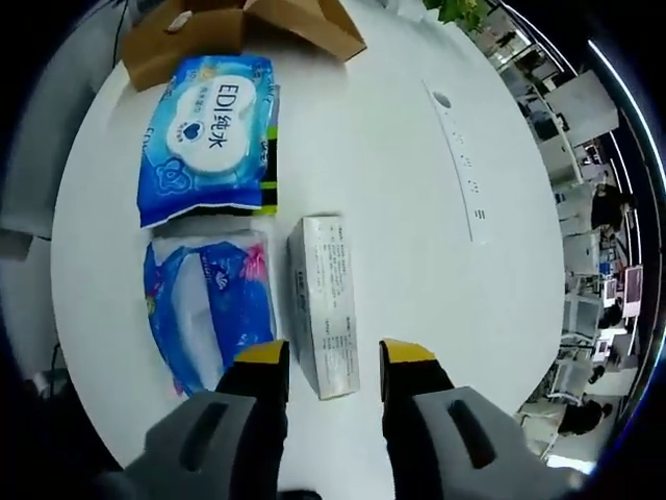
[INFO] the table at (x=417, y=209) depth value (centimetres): 22.9
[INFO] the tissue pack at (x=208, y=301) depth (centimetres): 11.0
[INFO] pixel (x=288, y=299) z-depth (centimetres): 17.7
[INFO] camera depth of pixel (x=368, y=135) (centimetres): 22.4
